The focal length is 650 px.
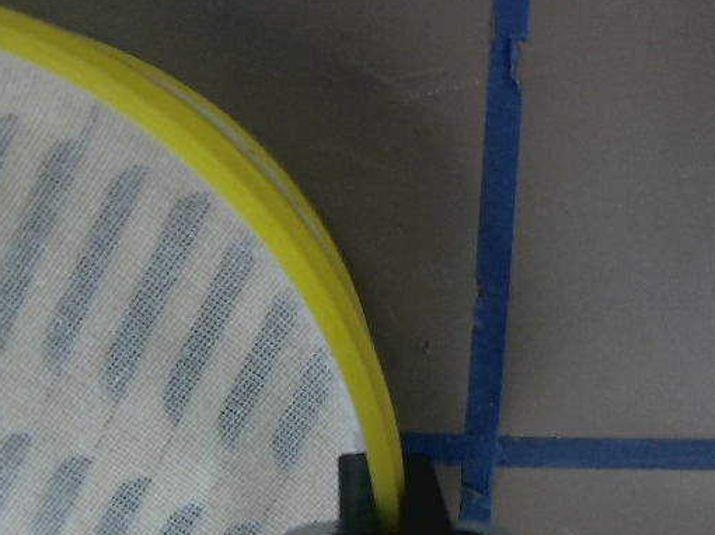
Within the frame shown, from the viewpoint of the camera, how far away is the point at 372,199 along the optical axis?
0.18 m

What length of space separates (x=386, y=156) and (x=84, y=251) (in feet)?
0.27

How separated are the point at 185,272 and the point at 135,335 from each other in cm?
2.0

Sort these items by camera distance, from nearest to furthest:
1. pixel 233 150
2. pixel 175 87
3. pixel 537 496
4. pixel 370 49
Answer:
pixel 233 150
pixel 175 87
pixel 370 49
pixel 537 496

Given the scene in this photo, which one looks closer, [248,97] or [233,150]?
[233,150]

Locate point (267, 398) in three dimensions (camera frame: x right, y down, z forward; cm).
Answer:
(-2.2, 3.2, 15.7)

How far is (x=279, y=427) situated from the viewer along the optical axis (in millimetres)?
157

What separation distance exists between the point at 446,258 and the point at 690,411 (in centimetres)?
8.8

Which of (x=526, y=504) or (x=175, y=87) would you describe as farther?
(x=526, y=504)

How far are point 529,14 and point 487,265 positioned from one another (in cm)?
6.8

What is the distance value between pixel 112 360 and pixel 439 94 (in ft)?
0.36

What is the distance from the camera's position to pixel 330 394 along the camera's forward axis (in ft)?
0.50

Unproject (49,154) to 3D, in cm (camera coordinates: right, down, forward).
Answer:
(-6.9, -2.5, 14.3)

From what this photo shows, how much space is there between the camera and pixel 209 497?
16.2 cm

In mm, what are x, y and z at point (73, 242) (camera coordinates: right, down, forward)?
(-66, -6, 149)

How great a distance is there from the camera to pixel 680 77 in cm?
17.8

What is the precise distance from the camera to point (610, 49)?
0.577 ft

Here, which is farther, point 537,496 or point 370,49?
point 537,496

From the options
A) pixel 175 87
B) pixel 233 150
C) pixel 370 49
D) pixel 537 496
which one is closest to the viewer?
pixel 233 150

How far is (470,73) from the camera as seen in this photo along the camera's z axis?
176mm

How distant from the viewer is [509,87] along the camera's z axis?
17.7cm

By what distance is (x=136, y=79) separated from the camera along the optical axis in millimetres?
120

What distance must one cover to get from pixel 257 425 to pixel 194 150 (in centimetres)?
7.2
